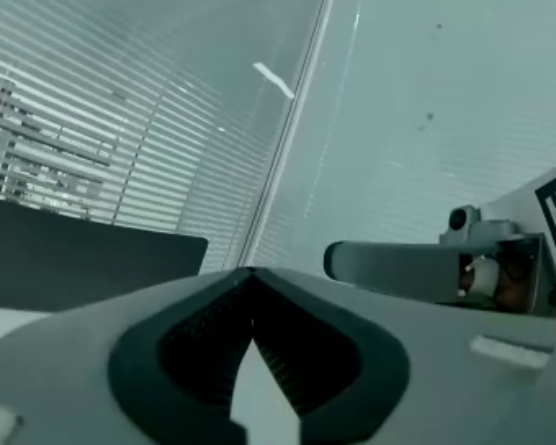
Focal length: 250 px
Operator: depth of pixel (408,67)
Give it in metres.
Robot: Roughly 0.645 m.
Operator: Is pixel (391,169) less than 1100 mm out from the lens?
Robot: Yes.
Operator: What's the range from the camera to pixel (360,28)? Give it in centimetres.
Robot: Roughly 73.1 cm.
